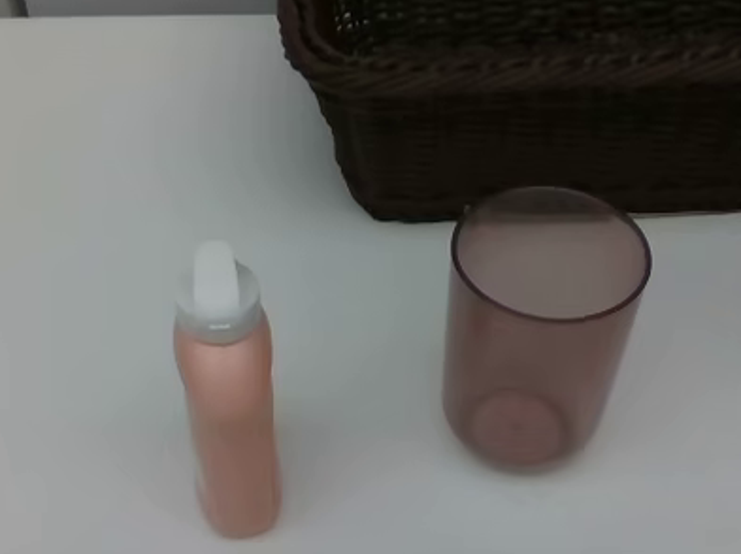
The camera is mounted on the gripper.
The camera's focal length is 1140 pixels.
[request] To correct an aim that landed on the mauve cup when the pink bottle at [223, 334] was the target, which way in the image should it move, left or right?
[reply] left
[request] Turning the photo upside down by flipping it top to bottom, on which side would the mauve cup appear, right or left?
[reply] right
